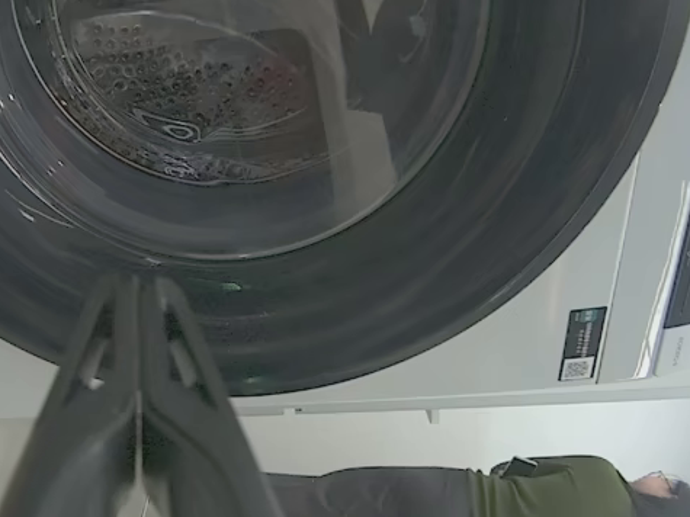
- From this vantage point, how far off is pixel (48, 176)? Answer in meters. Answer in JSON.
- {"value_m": 0.411}
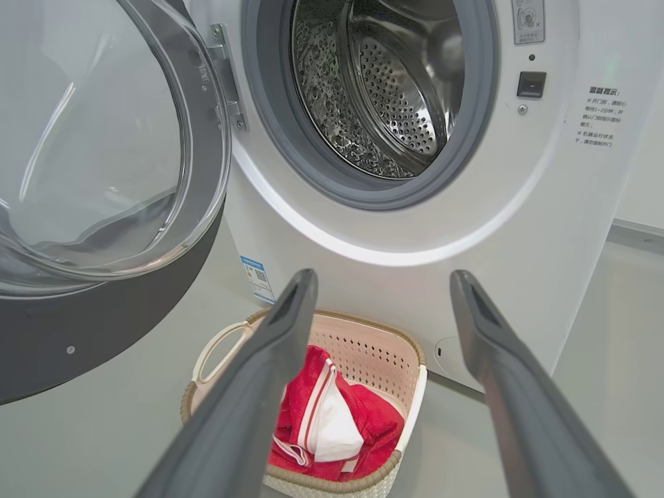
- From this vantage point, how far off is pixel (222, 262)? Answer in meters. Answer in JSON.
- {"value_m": 0.913}
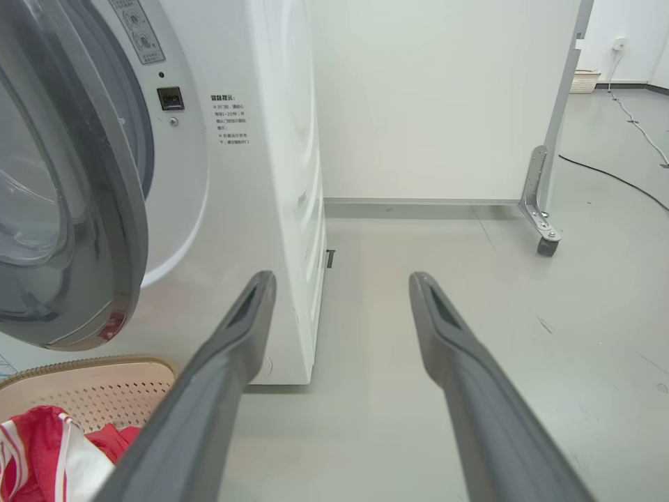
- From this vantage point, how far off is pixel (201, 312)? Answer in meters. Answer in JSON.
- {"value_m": 0.447}
